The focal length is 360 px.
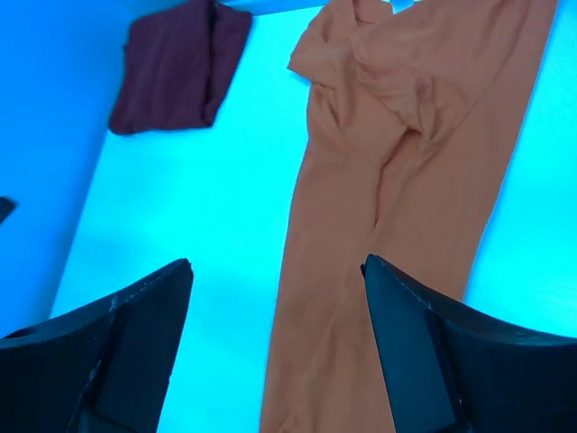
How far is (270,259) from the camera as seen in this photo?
1.414 ft

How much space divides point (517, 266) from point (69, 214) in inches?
29.05

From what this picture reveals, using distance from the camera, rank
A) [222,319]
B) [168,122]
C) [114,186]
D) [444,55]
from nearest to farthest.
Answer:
[444,55] → [222,319] → [168,122] → [114,186]

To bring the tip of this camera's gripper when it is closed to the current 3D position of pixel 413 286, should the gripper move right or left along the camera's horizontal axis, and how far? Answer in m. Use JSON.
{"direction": "right", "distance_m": 0.043}

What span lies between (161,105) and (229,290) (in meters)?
0.321

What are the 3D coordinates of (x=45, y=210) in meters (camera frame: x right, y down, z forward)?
(-0.455, -0.016, 0.655)

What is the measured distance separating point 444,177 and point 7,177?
679 mm

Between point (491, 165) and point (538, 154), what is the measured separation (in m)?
0.037

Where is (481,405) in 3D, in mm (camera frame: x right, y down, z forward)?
(33, 32, 61)

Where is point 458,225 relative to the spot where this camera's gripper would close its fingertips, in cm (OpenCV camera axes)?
(16.0, -1.4, 17.7)

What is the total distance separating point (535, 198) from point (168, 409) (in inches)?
19.36

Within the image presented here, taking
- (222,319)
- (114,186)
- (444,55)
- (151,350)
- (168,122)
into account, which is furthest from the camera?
(114,186)

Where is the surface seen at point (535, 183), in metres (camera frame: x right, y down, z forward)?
(0.210, -0.030, 0.302)

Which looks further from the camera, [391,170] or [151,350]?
[391,170]

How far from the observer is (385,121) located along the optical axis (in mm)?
381

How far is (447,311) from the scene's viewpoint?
0.289 feet

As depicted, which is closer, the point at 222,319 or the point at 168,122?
the point at 222,319

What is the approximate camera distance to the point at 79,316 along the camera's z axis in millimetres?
87

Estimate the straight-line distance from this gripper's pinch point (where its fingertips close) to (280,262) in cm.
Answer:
27.5

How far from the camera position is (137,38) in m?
0.658

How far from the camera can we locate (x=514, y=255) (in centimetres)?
30.1

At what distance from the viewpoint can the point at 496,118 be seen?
12.76 inches

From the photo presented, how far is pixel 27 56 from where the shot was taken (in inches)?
22.79

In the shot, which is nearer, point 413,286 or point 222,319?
point 413,286

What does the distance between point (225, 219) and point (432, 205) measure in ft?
0.862

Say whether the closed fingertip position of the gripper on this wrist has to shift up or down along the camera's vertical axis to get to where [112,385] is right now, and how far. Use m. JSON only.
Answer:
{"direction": "down", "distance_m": 0.020}

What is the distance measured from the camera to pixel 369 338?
0.347 metres
